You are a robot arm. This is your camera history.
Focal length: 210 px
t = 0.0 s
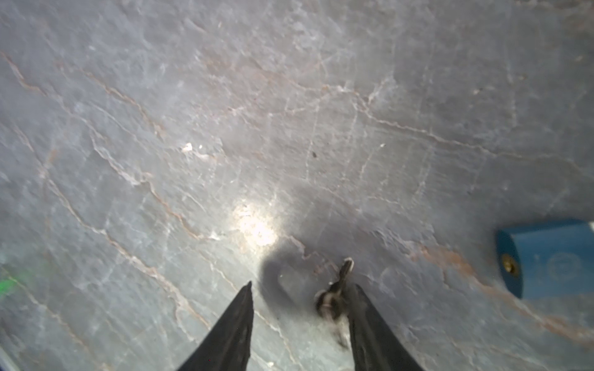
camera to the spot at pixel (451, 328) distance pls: 92 mm
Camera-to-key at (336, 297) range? 99 mm
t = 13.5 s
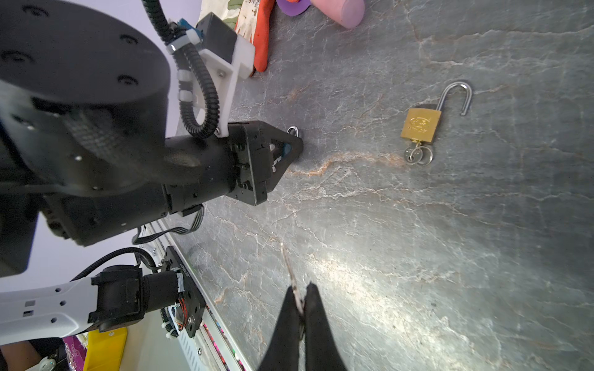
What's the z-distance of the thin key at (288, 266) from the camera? 248 mm
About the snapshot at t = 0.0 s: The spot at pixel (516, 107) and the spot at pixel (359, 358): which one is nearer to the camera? the spot at pixel (359, 358)
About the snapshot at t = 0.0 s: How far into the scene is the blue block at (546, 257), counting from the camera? 74 mm
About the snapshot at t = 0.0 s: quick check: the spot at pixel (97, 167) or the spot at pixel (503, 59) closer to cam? the spot at pixel (503, 59)
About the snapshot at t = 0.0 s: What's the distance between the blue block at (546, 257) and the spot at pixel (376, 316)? 64 mm
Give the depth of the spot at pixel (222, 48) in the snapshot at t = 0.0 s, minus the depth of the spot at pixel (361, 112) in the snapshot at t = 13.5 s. -121 mm
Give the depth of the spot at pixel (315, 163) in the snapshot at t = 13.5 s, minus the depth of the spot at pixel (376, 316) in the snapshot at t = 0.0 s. 178 mm
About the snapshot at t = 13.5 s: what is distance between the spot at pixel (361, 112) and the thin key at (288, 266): 183 mm
